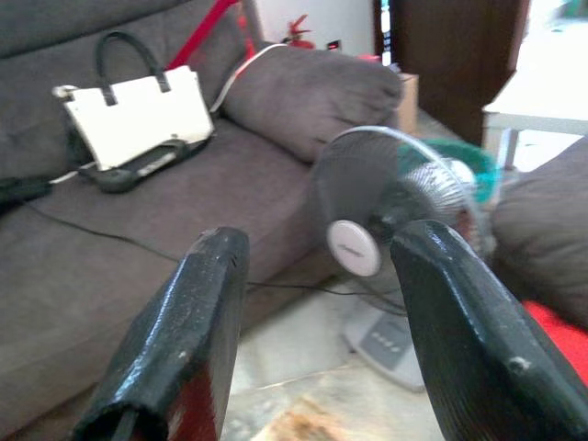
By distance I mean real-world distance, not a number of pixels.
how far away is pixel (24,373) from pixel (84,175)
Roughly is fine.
45 centimeters
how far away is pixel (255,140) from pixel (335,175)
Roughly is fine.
34 centimeters
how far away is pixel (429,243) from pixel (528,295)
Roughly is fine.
41 centimeters
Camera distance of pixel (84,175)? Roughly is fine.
89 centimeters
